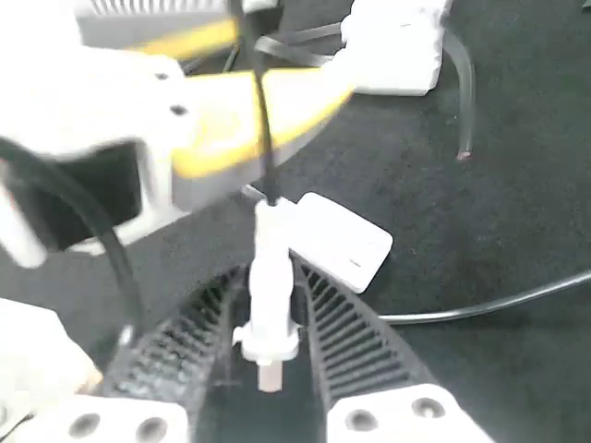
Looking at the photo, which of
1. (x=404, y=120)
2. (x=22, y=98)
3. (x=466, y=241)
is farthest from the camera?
(x=404, y=120)

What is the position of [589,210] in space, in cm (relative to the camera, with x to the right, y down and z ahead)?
(14.6, -0.2, 20.4)

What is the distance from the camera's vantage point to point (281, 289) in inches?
4.49

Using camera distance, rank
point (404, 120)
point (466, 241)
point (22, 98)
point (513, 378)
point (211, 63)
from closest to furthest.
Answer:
point (22, 98) → point (513, 378) → point (466, 241) → point (404, 120) → point (211, 63)

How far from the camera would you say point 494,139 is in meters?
0.225

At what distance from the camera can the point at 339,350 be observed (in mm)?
92

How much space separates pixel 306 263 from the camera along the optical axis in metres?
0.125

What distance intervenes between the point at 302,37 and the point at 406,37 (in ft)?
0.232

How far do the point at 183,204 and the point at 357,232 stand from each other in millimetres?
117

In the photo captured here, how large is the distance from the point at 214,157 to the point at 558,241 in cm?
18.5

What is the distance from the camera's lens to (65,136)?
77mm

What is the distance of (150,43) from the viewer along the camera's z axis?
4.90 inches

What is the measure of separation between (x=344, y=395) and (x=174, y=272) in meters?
0.161

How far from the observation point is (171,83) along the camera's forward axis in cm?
8.8

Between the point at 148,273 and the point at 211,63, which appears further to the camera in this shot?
the point at 211,63

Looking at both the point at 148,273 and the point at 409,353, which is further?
the point at 148,273

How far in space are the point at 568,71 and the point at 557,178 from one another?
0.069m

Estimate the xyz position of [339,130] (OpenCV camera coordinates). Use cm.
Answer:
(2.8, -4.9, 24.2)

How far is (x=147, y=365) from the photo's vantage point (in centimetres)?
8.6

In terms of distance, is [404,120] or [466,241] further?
[404,120]

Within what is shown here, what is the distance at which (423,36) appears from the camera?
22.4 centimetres

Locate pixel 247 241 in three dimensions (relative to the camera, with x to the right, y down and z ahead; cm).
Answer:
(-2.3, 1.4, 22.4)

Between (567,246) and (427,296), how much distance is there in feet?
0.231
